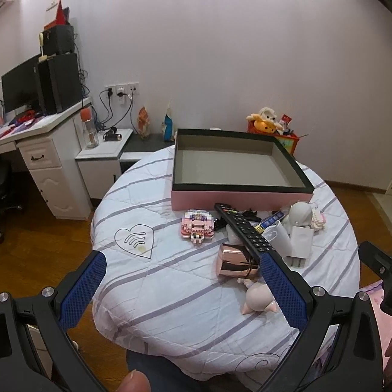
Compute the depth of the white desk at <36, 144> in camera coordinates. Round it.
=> Close to 69 cm.
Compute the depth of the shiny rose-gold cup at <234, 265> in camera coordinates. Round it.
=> Close to 23 cm.
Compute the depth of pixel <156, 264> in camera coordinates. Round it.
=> Close to 25 cm.
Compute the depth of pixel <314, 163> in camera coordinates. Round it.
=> Close to 150 cm.
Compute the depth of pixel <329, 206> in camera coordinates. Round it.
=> Close to 37 cm.
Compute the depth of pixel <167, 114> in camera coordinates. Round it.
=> Close to 107 cm.
